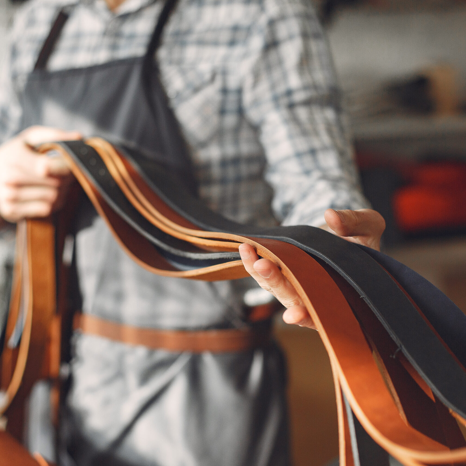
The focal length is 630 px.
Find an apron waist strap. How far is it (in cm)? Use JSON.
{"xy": [176, 336], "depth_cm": 106.4}
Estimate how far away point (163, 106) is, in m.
1.061
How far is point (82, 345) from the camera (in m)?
1.130
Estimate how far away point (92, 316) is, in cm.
111.2
